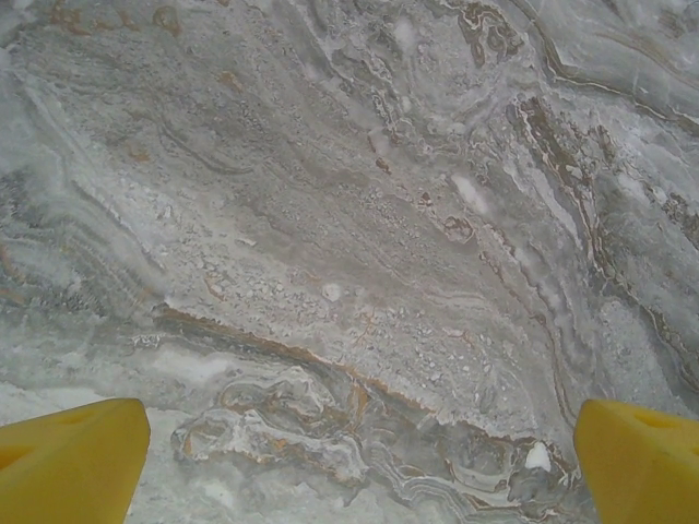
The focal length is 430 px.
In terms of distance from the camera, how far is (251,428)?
0.219 m

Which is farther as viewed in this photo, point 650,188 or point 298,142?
point 650,188

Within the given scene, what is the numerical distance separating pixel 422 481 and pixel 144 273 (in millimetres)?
192

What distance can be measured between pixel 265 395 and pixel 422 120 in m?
0.190

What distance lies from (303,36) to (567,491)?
338 millimetres

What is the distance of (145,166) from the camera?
0.212 metres

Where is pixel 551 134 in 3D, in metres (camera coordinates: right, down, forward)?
(0.144, -0.094, 0.311)

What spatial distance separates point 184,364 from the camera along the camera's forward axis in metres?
0.210

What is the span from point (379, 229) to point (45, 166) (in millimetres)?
171

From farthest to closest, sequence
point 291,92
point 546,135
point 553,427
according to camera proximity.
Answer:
point 546,135
point 553,427
point 291,92

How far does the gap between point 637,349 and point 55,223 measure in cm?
38.5

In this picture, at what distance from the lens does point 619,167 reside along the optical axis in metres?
0.334

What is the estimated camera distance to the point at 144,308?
0.206m

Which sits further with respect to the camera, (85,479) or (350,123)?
(350,123)

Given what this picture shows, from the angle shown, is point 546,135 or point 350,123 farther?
point 546,135

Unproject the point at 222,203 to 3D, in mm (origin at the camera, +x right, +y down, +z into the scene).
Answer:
(-69, -31, 224)

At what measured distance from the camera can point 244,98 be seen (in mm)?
233

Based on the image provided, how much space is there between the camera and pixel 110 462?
85mm

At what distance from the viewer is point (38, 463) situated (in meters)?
0.066

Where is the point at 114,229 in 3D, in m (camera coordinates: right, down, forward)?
(-0.116, -0.016, 0.204)

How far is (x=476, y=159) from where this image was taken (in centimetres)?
28.5

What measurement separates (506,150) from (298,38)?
154mm

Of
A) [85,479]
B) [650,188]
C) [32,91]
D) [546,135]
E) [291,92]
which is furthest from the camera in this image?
[650,188]
